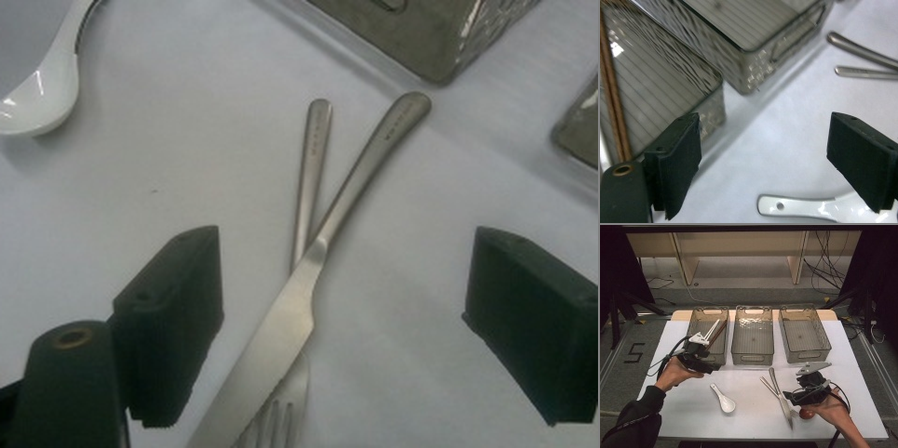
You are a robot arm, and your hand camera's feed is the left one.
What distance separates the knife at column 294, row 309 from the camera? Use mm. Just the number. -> 177
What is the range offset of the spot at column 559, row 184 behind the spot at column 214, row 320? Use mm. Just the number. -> 107
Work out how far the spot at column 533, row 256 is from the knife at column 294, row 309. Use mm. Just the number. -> 112
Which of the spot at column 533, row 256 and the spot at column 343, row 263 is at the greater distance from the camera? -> spot at column 343, row 263
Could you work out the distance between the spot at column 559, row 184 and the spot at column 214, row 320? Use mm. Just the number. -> 190
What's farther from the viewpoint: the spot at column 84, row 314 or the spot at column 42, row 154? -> spot at column 42, row 154
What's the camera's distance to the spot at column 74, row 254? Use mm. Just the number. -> 203
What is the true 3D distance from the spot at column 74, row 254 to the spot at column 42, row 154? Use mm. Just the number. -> 68
